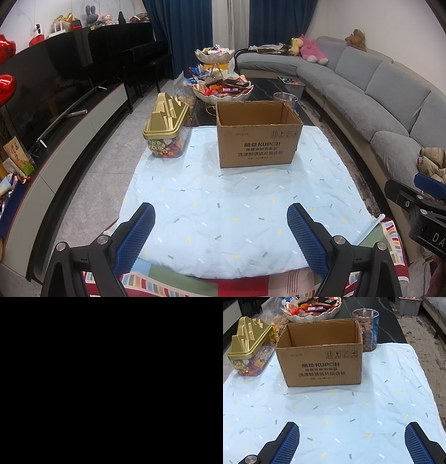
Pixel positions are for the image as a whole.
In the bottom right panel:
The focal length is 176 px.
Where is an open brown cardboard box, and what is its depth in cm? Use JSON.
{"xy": [321, 354], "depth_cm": 44.6}
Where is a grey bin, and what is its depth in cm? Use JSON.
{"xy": [407, 302], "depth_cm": 171.7}
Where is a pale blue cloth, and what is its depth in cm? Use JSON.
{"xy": [327, 419], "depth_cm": 44.8}
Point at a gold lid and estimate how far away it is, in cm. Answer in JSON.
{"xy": [251, 348], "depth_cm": 52.1}
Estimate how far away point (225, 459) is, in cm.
33.7
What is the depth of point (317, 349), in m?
0.436
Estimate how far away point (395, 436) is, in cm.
40.6
